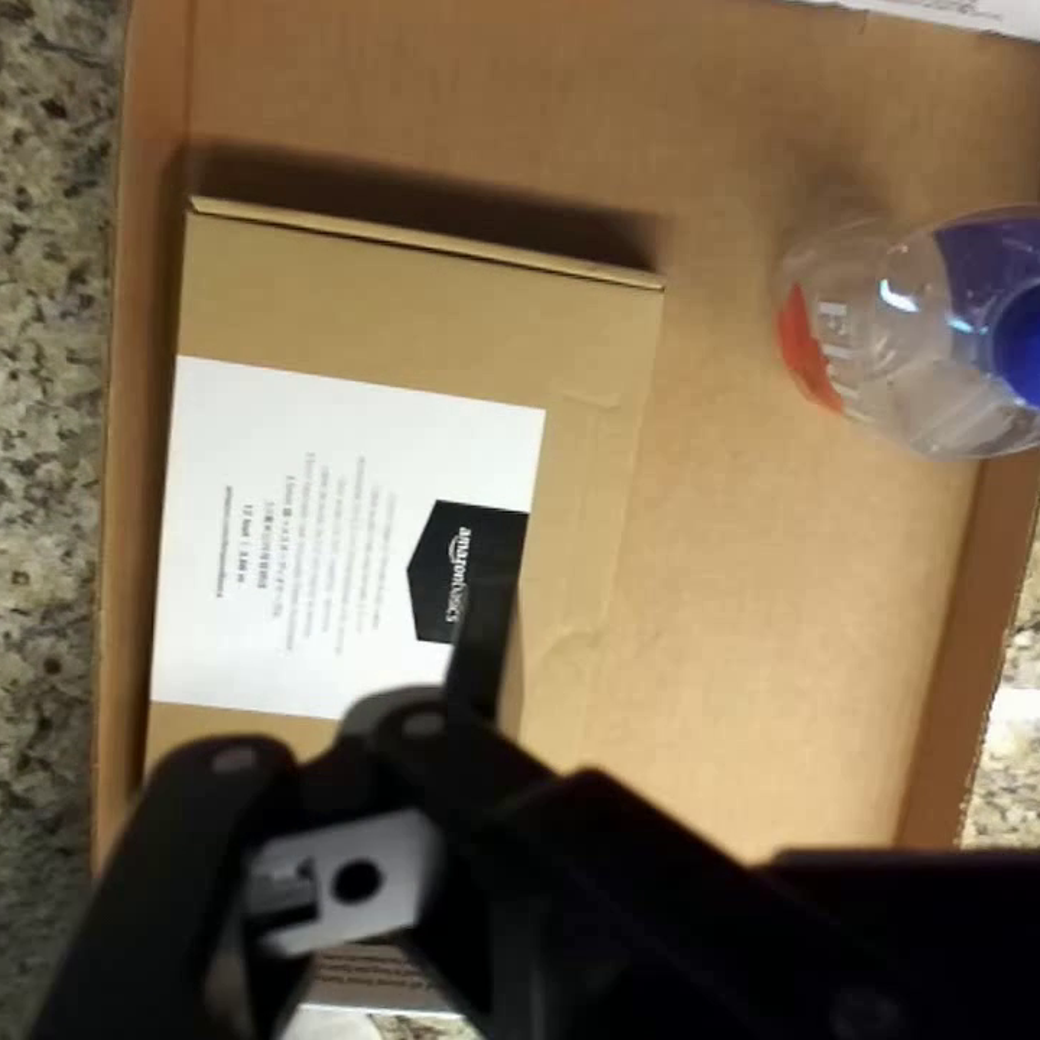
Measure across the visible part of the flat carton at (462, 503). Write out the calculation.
Actual size ≈ 16.1 cm
Endpoints: (168, 480), (623, 517)
Apparent size = sqrt((623 - 168)^2 + (517 - 480)^2) = 457 px
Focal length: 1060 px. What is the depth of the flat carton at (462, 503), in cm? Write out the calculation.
Depth = focal length * actual size / apparent size = 1060 * 16.1 / 457 = 37.3 cm
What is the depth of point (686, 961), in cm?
7.6
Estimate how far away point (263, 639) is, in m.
0.387
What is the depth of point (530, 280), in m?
0.366
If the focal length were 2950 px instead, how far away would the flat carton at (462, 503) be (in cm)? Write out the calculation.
Depth = focal length * actual size / apparent size = 2950 * 16.1 / 457 = 103.9 cm
